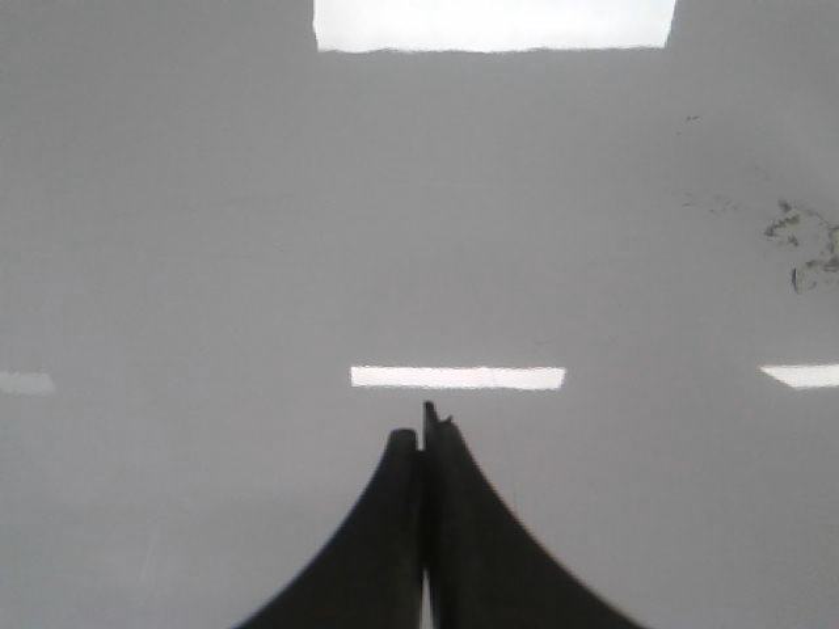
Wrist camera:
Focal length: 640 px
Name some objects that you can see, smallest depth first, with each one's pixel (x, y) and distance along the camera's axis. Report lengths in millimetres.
white ceiling light: [428, 378], 377 mm
white ceiling light: [804, 376], 378 mm

